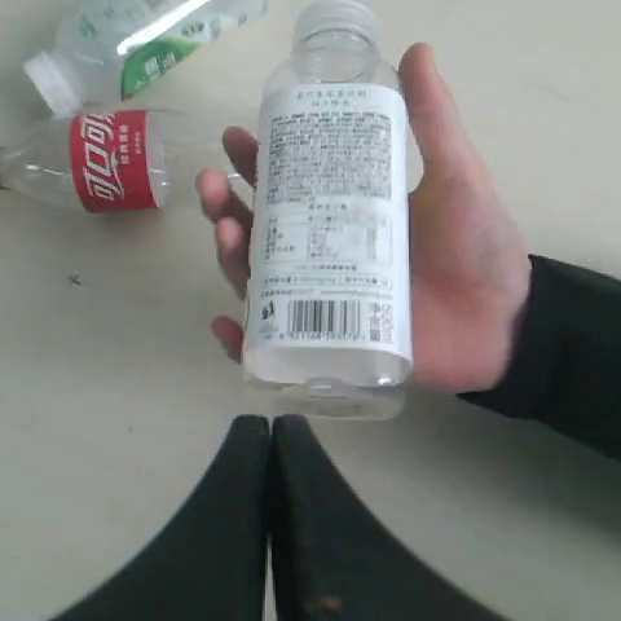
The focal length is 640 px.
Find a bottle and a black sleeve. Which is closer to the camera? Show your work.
Bottle: at (327, 346), depth ≈ 19.5 cm
Black sleeve: at (595, 374), depth ≈ 26.4 cm
Depths: 19.5 < 26.4
Closer to the camera: bottle
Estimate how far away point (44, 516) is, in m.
0.376
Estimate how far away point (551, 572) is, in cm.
35.6
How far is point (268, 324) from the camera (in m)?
0.201
